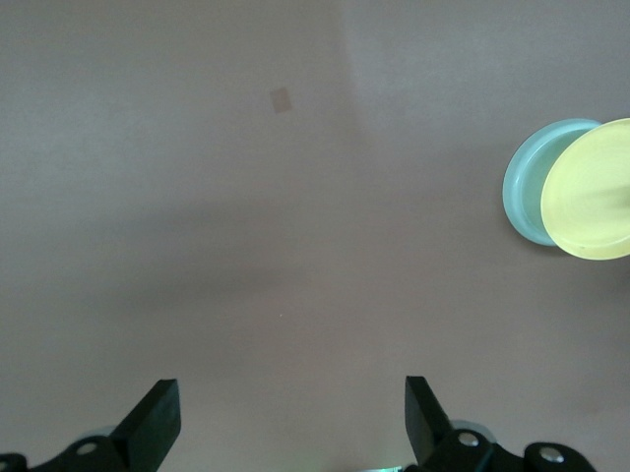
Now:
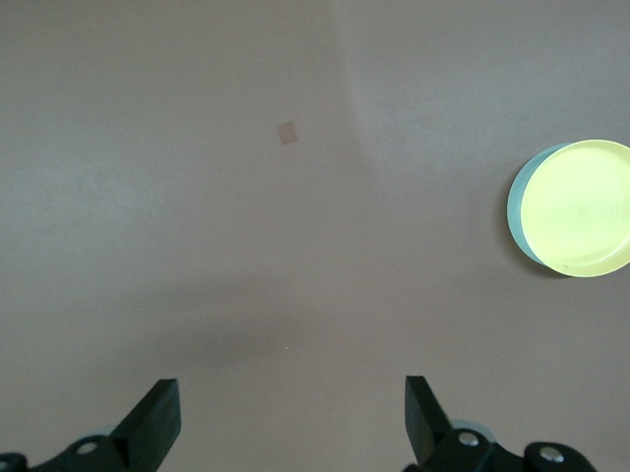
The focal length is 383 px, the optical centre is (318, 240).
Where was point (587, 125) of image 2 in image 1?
[595, 97]
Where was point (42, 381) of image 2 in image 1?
[44, 345]
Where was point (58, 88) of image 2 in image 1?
[29, 45]
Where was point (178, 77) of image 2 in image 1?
[161, 36]
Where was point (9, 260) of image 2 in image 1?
out of view
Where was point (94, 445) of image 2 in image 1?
on the gripper
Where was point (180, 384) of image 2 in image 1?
[178, 349]
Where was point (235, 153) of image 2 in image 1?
[226, 122]
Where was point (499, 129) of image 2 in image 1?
[503, 100]
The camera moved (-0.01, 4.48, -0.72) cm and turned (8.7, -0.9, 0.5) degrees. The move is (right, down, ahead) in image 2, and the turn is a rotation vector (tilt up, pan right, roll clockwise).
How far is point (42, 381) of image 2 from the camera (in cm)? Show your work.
In image 1: (44, 345)
Lens distortion: small
Corrected for the turn = (44, 345) rotated by (-8.7, 0.9, -0.5) degrees = (39, 412)
Disparity in y = 412 - 381 = 31 px
Pixels from centre = 412 - 240 = 172 px
Depth = (focal length * move down - pixels from centre * move ahead) / disparity = (383 * 4.48 - 172 * (-0.72)) / 31 = (1715.84 - (-123.84)) / 31 = 1839.68 / 31 = 59.3 cm
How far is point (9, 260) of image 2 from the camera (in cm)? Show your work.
In image 1: out of view, so can't triangulate
Depth by eye ~ 57.7 cm
